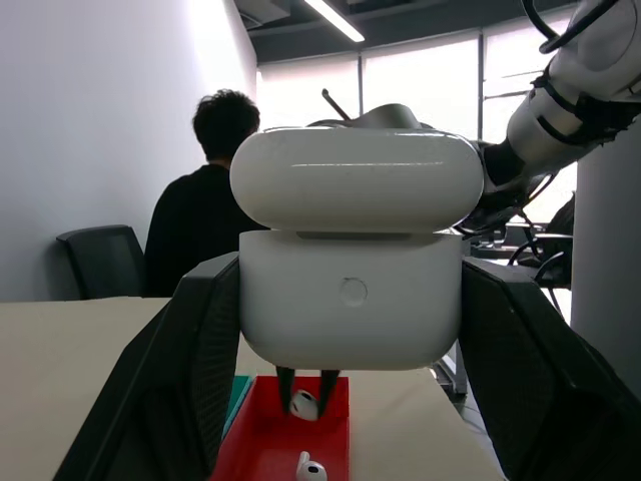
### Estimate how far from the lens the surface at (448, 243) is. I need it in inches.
~3.4 in

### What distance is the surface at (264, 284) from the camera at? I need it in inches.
~3.5 in

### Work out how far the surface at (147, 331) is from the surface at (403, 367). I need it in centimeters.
~5.3 cm

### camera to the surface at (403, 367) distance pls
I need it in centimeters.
~8.7 cm

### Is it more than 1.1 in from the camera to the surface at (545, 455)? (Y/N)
Y

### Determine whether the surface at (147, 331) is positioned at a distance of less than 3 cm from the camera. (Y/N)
N

